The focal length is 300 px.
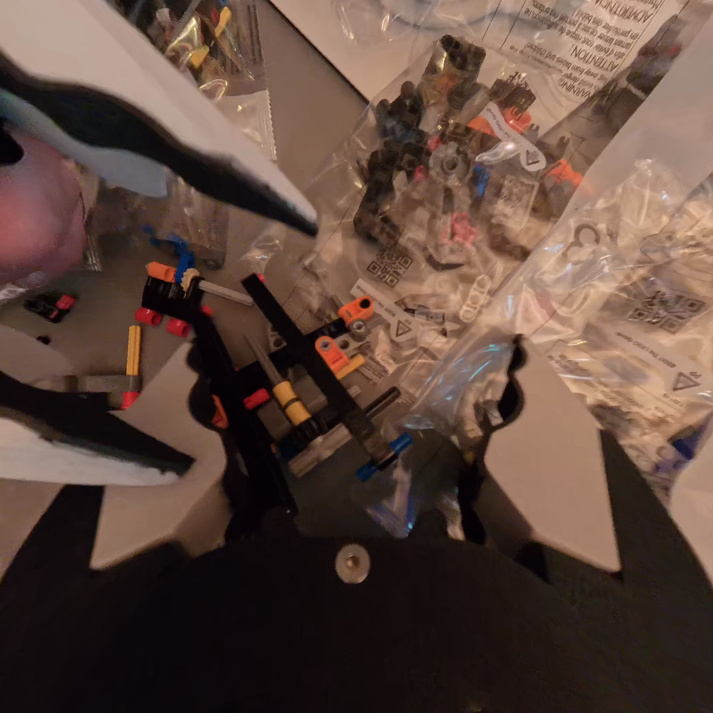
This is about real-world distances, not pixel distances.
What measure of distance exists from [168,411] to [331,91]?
7.44 inches

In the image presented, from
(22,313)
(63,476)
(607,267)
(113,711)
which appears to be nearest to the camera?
(113,711)

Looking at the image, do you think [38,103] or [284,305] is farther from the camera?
[284,305]

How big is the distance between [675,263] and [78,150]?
212 millimetres

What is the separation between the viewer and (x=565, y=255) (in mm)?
133

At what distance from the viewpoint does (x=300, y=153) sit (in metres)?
0.164

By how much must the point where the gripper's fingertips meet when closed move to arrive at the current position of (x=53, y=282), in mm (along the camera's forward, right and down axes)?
(10, -165, -25)

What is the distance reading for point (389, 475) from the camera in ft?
0.457

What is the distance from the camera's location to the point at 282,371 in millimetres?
129

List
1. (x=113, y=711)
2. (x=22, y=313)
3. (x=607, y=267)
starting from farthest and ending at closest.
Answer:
(x=22, y=313), (x=607, y=267), (x=113, y=711)

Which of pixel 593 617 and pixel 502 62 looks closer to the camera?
pixel 593 617

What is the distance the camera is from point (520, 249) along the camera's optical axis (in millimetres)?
141

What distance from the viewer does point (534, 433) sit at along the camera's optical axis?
0.258 feet

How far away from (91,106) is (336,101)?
15.4 centimetres

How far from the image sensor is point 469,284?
0.465 ft

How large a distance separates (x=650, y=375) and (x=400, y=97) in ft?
0.572

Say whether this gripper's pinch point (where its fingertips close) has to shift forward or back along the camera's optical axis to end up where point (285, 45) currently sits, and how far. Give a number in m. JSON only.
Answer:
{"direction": "forward", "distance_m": 0.022}

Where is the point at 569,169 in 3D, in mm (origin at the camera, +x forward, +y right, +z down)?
(144, 102, -90)

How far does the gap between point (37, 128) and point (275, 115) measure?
12.5cm

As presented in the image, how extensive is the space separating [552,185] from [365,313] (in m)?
0.110

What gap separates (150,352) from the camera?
0.154m

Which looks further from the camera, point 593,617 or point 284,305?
point 284,305

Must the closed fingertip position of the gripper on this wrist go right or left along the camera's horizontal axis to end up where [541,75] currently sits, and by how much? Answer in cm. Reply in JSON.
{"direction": "right", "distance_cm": 8.9}

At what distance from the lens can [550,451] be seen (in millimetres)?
74

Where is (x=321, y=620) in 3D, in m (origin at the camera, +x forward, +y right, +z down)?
(0.043, -0.005, 0.038)

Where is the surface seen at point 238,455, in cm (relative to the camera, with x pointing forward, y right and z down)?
(7.2, -2.8, 2.4)

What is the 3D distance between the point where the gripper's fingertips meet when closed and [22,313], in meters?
0.179
